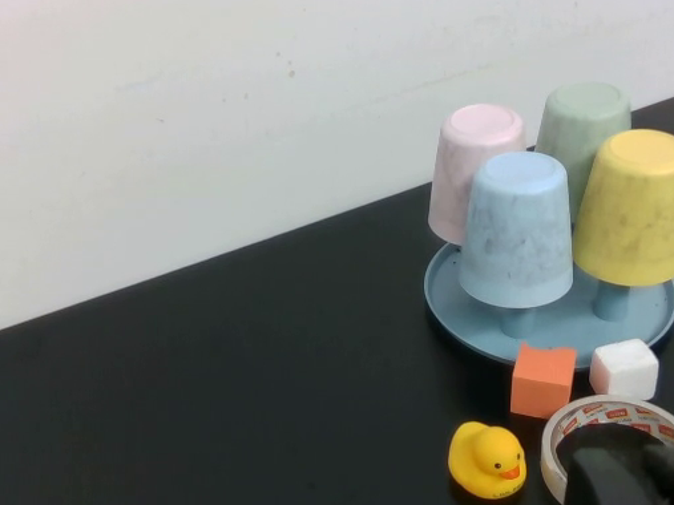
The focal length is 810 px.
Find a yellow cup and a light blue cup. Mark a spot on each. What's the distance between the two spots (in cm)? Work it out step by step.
Yellow cup: at (630, 234), depth ≈ 52.5 cm
Light blue cup: at (516, 253), depth ≈ 52.4 cm
Difference across the image ≈ 7.4 cm
Depth difference = 52.5 - 52.4 = 0.1 cm
Straight-line distance = sqrt(difference across the image^2 + depth difference^2) = sqrt(7.4^2 + 0.1^2) = 7.4 cm
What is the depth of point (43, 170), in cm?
61.3
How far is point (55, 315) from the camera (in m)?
0.674
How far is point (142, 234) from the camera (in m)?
0.683
